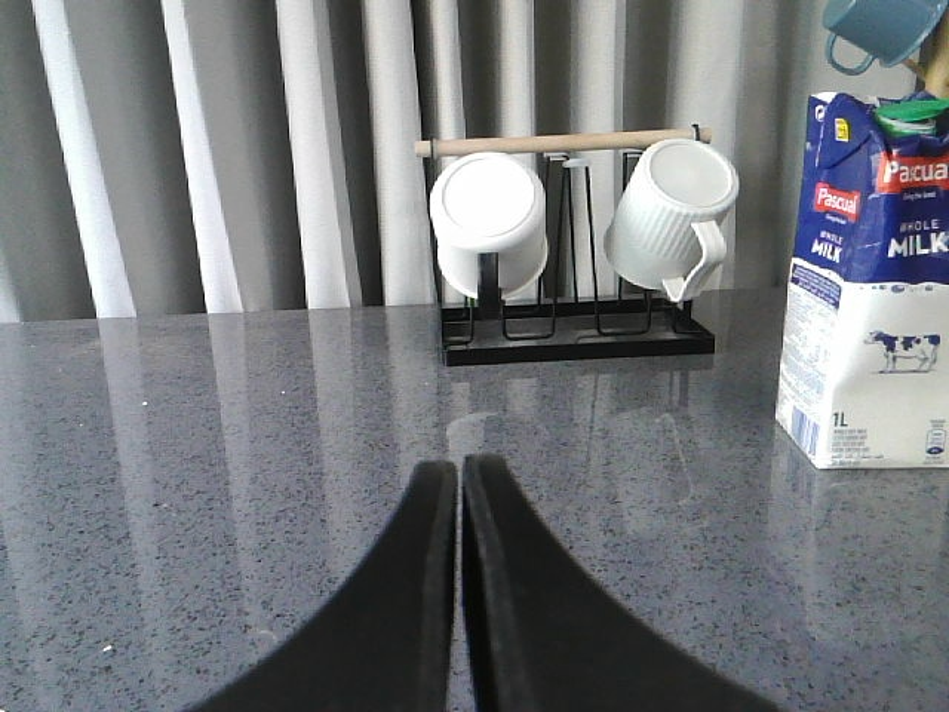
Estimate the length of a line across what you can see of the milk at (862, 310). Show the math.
True size ~ 19.8 cm
Opposite edges: (862, 101), (862, 467)
Size in pixels = 467 - 101 = 366 px
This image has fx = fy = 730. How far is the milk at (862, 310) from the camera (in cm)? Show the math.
Depth = focal length * true size / size in pixels = 730 * 19.8 / 366 = 39.5 cm
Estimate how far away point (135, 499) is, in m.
0.409
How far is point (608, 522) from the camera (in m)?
0.367
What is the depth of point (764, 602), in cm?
30.6
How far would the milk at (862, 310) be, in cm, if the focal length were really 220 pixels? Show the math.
Depth = focal length * true size / size in pixels = 220 * 19.8 / 366 = 11.9 cm
